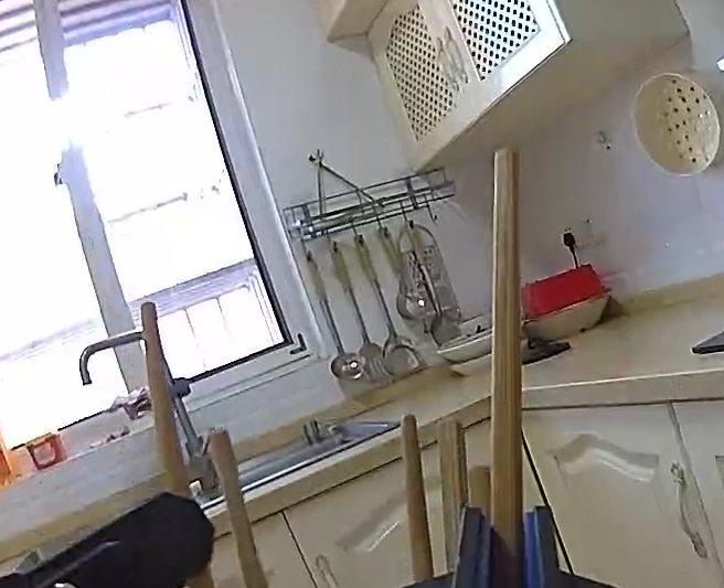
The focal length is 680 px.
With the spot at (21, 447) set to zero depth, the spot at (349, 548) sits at -0.43m.
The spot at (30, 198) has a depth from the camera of 1.63m.
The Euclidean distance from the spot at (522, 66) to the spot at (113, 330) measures 1.12m.
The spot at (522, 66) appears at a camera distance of 1.27m.
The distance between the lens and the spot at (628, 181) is 1.51m.
